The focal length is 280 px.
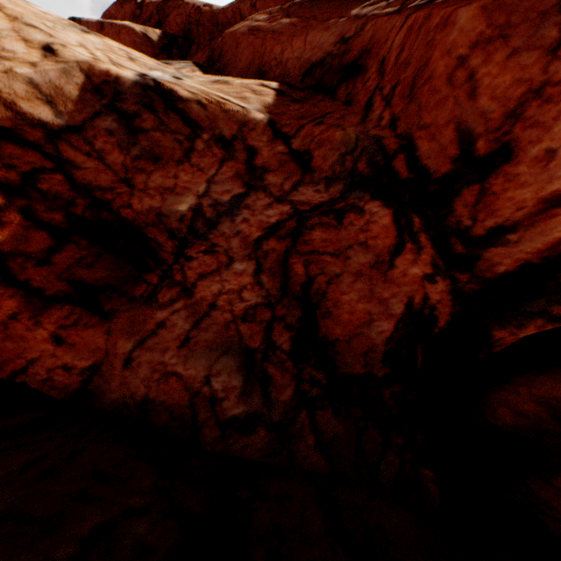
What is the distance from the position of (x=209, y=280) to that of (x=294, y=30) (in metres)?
8.74

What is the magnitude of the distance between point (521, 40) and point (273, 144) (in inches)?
144

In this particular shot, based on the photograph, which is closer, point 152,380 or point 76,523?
point 76,523

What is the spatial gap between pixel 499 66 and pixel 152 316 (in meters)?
5.99

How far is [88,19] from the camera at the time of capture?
1302cm

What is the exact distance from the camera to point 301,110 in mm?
5754

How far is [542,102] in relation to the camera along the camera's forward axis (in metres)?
3.45

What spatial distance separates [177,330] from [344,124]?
15.5 ft

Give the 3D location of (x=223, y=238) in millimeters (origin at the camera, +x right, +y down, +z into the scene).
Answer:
(-965, -710, 4785)

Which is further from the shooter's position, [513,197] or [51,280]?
[51,280]

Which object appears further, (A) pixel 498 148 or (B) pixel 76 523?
(A) pixel 498 148

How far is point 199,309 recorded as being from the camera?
4562mm

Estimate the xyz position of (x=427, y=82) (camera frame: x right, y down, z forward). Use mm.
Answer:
(2241, -3017, 4281)

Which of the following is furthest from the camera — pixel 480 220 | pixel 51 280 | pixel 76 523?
pixel 51 280

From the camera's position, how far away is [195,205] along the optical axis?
479 cm

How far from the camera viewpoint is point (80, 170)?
14.8ft

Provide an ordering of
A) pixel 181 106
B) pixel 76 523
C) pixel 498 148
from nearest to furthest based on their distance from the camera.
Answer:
pixel 76 523 → pixel 498 148 → pixel 181 106

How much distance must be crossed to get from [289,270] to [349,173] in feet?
6.72

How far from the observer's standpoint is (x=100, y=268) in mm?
4949

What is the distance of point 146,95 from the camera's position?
480 centimetres

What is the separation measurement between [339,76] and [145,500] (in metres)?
8.14

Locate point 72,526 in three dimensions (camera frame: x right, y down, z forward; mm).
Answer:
(-2016, 2381, 2717)

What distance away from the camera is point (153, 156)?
4793 mm
